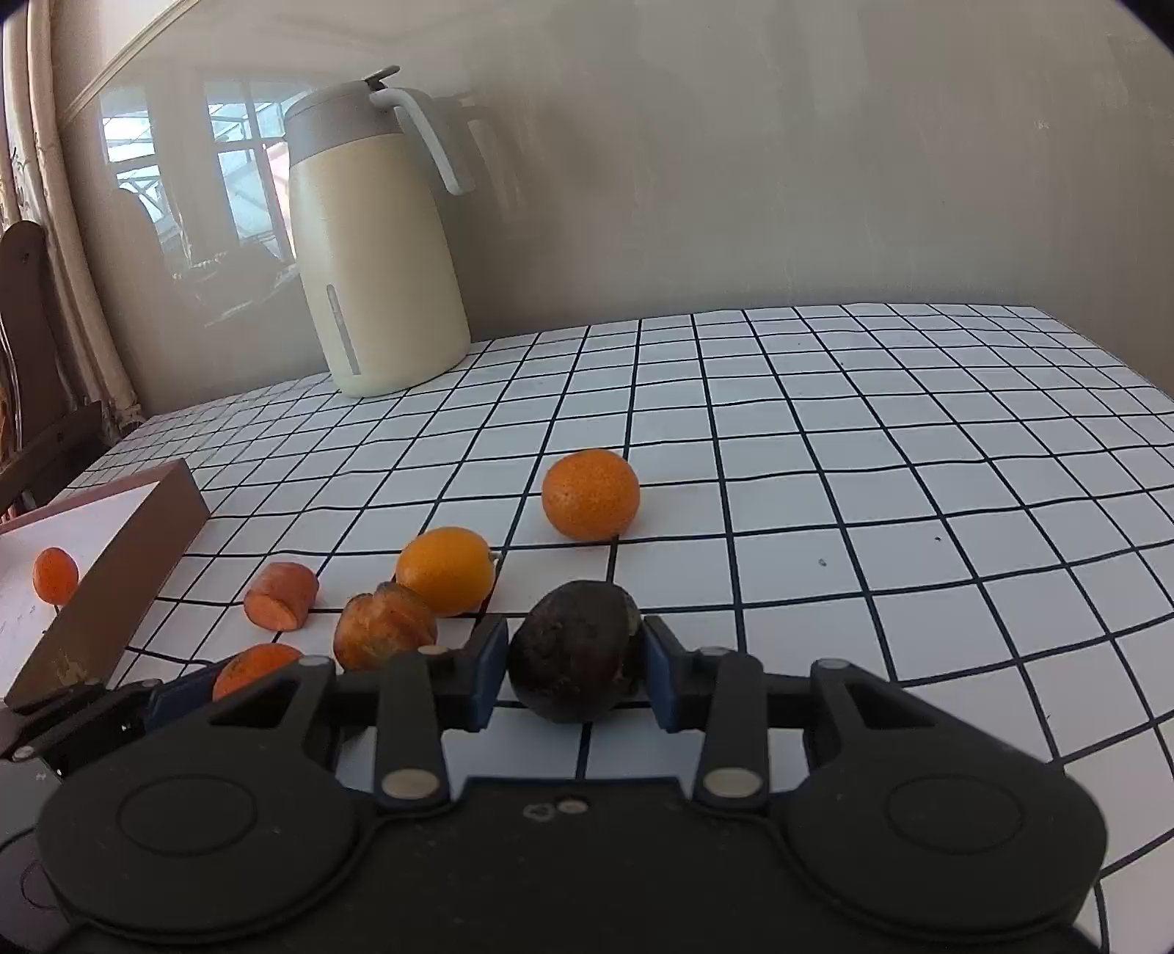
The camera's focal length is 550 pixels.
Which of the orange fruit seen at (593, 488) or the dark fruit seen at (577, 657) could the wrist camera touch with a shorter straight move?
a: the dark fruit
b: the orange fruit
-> a
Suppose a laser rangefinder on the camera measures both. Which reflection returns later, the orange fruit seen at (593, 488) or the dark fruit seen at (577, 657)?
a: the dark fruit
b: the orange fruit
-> b
